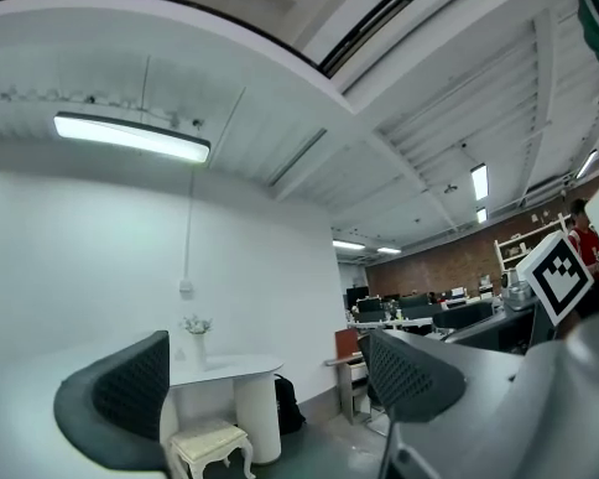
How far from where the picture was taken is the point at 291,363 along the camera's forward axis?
1.701 m

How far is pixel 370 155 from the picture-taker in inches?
80.09

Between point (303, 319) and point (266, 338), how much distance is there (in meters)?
0.498

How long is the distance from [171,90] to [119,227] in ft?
3.745

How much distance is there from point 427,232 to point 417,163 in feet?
12.323

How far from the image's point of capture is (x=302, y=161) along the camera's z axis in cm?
191.9

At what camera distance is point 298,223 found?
2.428 metres

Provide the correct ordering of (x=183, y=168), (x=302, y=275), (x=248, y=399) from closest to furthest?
(x=248, y=399), (x=183, y=168), (x=302, y=275)

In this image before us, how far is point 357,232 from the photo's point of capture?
4484mm

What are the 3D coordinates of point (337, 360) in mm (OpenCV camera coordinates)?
(468, 1400, 1944)

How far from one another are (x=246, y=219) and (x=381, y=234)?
402.4cm

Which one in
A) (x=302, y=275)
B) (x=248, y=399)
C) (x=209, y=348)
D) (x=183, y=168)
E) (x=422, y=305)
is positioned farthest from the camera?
(x=422, y=305)

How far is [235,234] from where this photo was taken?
1791 mm

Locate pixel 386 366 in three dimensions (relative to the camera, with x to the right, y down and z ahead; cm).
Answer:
(4.0, 5.6, 7.1)

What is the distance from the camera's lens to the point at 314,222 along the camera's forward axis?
2.641 m

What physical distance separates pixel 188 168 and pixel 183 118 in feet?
1.915

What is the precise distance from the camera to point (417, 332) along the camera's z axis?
3453 millimetres

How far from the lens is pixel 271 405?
3.177ft

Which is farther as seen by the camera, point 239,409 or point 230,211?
point 230,211

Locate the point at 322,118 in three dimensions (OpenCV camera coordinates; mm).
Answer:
(188, -899, 1260)

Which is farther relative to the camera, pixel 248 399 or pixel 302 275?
pixel 302 275

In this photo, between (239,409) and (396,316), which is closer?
(239,409)

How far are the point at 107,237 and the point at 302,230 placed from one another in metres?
2.082
